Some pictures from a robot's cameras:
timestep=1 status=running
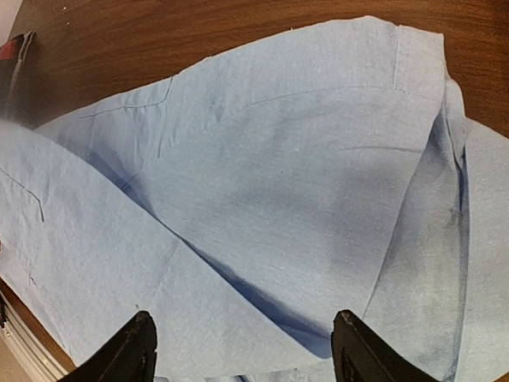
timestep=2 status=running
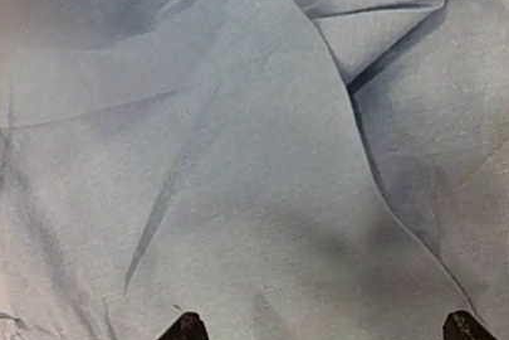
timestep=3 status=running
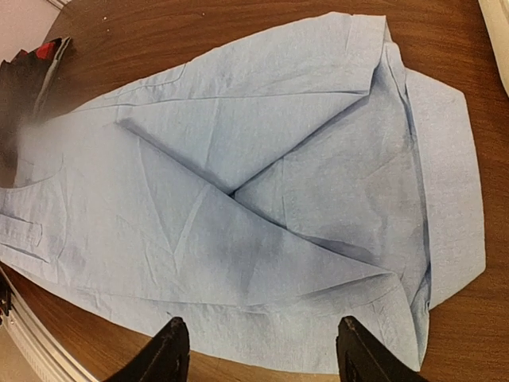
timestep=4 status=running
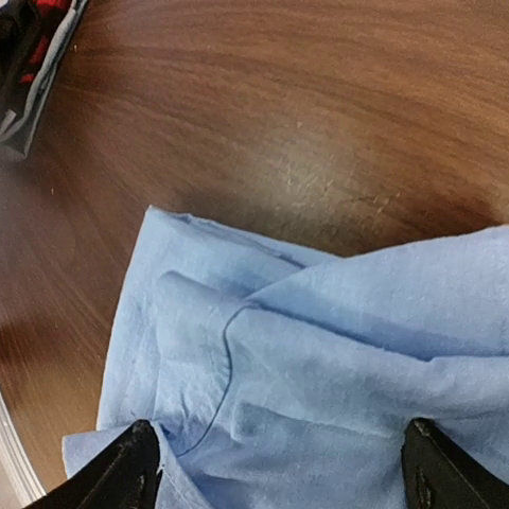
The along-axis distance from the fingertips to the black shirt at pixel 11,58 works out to 0.244 meters.
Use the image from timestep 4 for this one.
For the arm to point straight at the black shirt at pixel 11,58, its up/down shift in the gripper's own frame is 0.161 meters up.
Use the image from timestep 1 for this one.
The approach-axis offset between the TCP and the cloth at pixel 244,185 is 0.085 meters.
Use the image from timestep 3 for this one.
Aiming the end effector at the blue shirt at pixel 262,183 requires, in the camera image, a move up.
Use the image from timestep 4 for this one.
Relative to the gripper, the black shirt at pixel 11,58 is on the left.
